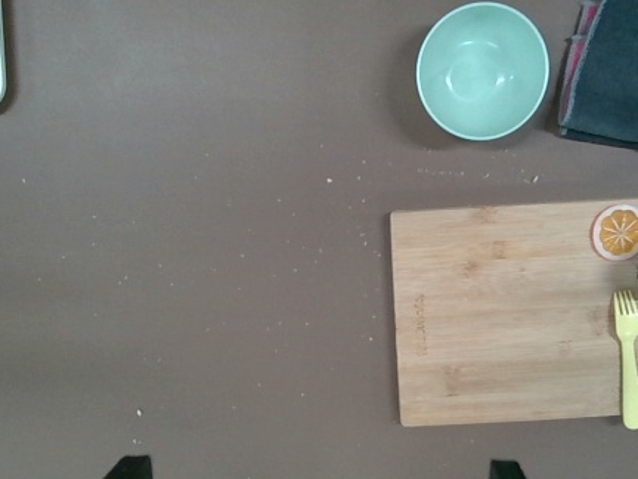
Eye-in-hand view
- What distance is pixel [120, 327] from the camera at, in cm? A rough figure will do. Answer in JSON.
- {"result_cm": 64}
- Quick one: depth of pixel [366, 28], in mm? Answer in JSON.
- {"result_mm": 563}
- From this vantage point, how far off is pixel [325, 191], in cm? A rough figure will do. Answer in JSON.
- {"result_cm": 59}
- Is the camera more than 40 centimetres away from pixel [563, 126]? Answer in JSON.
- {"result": true}
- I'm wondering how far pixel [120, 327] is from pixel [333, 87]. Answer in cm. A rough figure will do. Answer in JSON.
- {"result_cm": 34}
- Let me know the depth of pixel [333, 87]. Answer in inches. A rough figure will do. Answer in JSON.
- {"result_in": 23}
